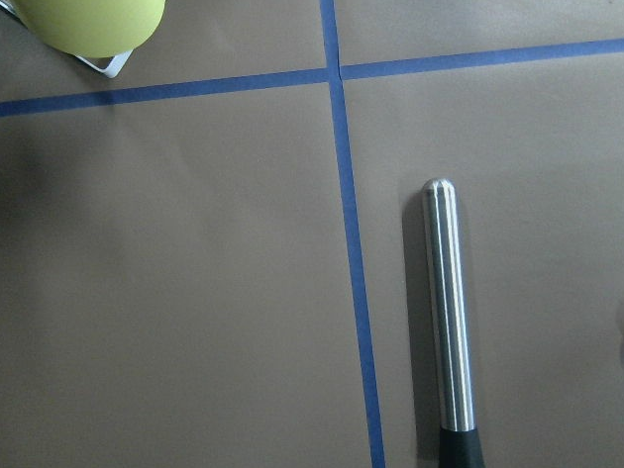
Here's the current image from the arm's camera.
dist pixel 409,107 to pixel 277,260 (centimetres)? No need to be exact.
I'd say 14 cm.
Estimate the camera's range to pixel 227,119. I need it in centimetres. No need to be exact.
I'd estimate 32 cm.
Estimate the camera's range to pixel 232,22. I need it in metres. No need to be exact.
It's about 0.32 m away.
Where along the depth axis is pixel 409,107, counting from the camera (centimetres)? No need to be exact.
I'd say 33 cm.
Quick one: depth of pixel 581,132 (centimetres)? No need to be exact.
Estimated at 33 cm.
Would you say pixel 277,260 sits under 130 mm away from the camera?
nope
